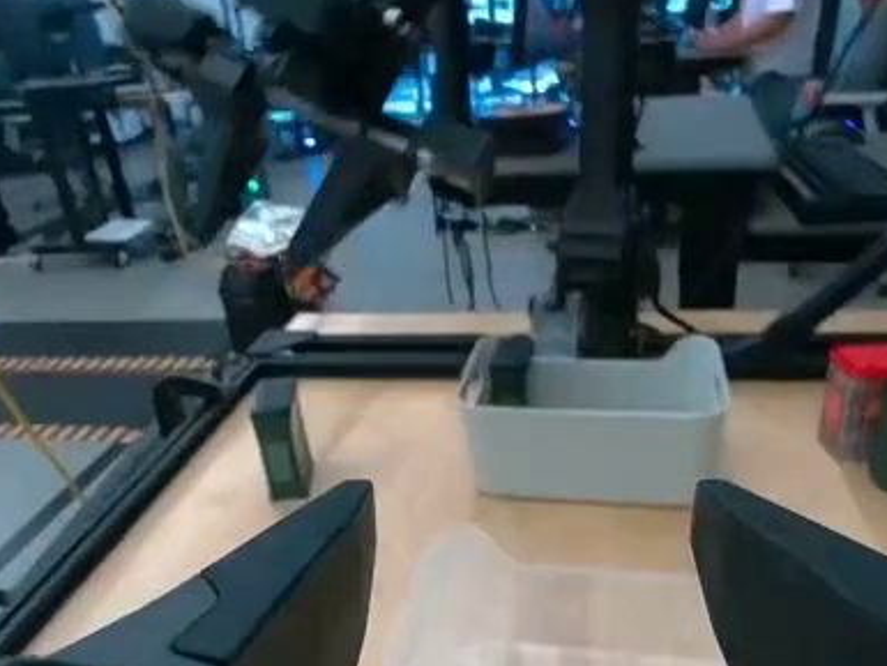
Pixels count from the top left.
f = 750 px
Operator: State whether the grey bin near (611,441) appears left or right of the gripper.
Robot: right
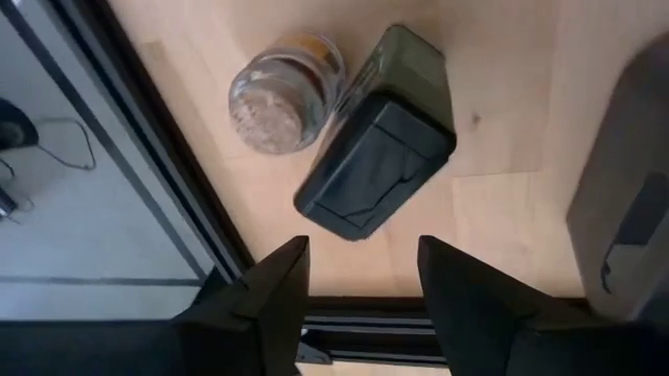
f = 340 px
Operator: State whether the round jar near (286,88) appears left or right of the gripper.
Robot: left
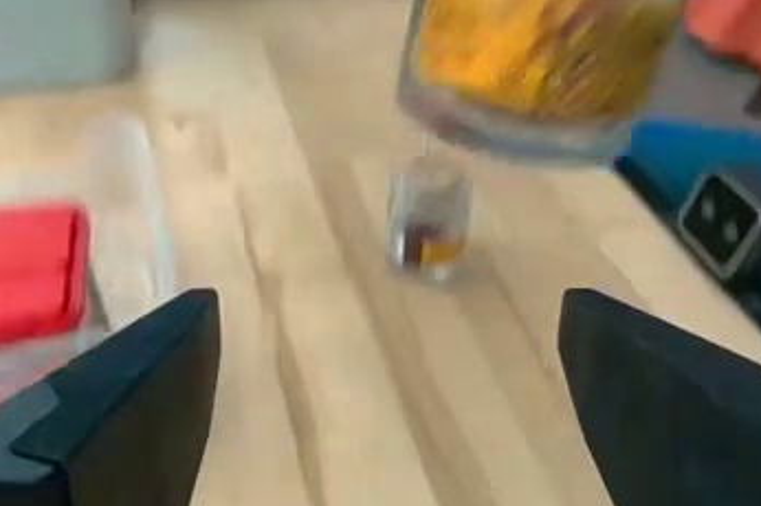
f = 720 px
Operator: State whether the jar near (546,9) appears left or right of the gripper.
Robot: right
